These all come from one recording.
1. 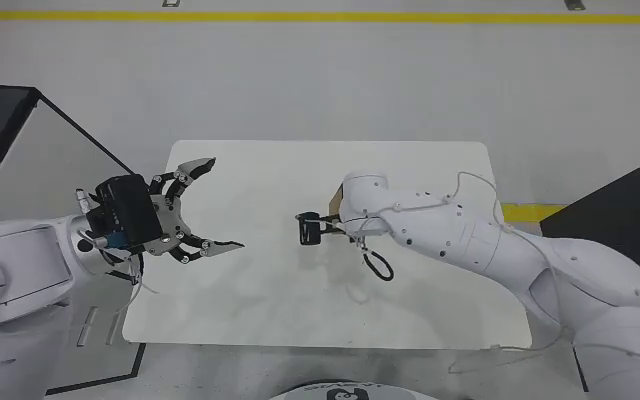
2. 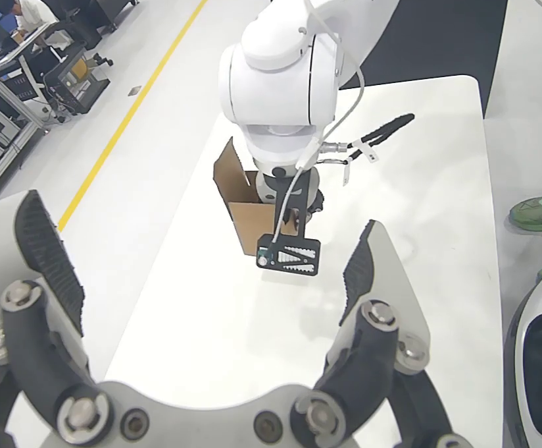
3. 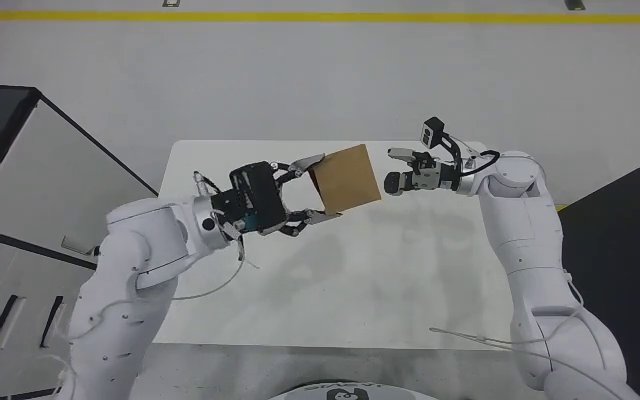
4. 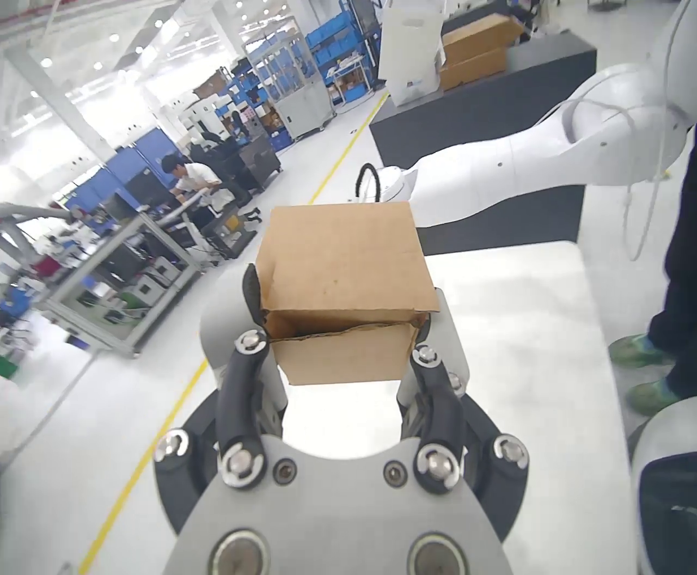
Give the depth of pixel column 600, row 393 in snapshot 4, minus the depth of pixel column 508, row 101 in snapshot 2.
-110 centimeters
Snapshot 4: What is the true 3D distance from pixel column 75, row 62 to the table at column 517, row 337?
approximately 938 centimeters
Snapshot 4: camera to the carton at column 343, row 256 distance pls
approximately 12 centimeters
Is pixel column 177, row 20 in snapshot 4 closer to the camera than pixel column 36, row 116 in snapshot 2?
no
